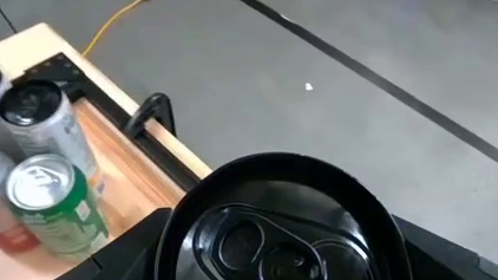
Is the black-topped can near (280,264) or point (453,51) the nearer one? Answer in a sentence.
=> The nearer to the camera, of the black-topped can near (280,264) and point (453,51), is the black-topped can near (280,264).
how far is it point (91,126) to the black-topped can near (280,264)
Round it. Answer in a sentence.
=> The real-world distance between point (91,126) and the black-topped can near (280,264) is approximately 19 inches.
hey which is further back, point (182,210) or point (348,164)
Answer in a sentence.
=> Seen from the camera, of point (182,210) and point (348,164) the further one is point (348,164).
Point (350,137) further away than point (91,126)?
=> yes
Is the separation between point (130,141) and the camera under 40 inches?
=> yes
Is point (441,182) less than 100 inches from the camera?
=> yes
